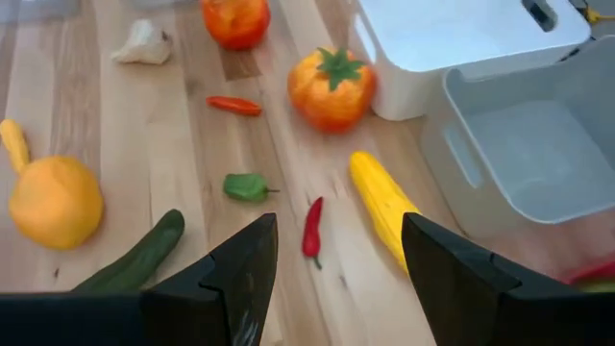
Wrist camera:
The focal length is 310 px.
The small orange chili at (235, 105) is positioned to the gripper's left.
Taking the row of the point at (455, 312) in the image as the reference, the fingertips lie above it.
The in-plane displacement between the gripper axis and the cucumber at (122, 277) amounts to 14.7 cm to the left and 9.2 cm down.
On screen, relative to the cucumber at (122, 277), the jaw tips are higher.
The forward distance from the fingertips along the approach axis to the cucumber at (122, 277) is 8.7 cm.
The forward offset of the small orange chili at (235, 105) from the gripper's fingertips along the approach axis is 22.5 cm.
